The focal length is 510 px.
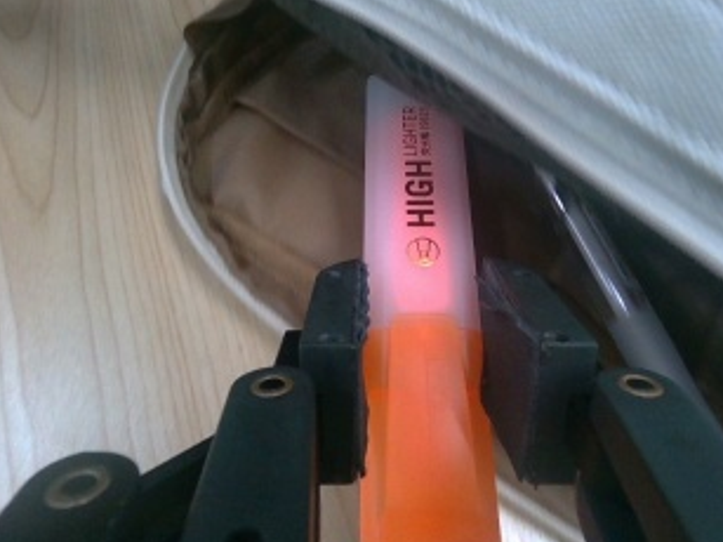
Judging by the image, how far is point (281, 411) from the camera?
6.2cm

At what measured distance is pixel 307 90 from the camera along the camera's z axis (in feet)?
0.556

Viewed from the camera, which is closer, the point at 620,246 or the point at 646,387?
the point at 646,387

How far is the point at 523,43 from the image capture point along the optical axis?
0.082 metres

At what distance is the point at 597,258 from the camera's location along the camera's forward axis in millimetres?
134

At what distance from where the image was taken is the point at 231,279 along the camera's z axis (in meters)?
0.149

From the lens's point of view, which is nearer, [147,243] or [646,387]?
[646,387]

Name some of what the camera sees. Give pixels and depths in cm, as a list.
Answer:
- orange highlighter [422,345]: 8.2 cm

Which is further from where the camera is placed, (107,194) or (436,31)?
(107,194)

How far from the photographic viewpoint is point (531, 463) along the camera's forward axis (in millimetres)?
71

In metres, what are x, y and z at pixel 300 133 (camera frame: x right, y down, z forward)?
(-0.019, -0.044, 0.163)

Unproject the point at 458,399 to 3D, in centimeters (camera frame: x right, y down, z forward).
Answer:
(1.5, 2.0, 7.7)

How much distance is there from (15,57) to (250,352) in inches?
5.79

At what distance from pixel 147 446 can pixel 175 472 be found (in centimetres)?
7.6

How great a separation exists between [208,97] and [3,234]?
74 mm

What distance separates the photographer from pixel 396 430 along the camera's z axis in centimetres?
7.4

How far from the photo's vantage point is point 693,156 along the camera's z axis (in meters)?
0.074

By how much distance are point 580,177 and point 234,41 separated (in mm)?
127
